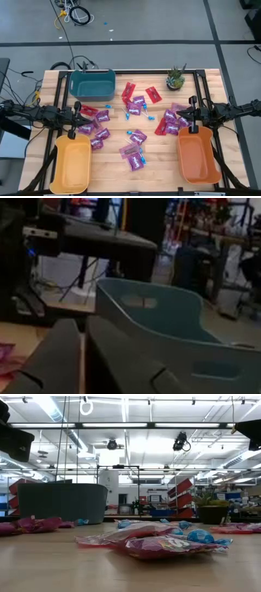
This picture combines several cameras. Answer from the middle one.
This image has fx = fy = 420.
For the spot at (182, 218) versus the spot at (248, 393), closer to the camera is the spot at (248, 393).
The actual distance between the spot at (248, 393) and the spot at (247, 323) is close to 444 cm.
The spot at (227, 218) and the spot at (227, 272) sit about 69 cm from each other.
